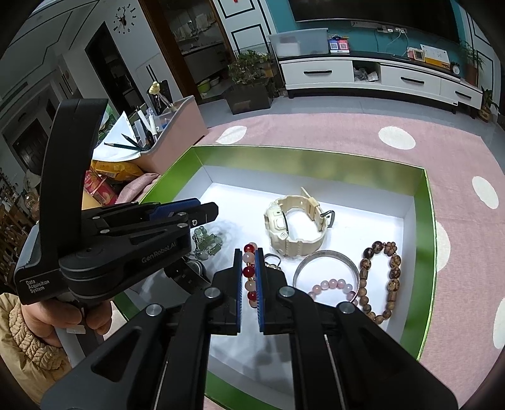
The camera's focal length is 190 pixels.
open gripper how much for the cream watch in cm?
6.0 centimetres
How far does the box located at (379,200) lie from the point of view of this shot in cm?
16.6 centimetres
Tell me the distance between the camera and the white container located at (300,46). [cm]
112.2 centimetres
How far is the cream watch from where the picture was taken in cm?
16.7 centimetres
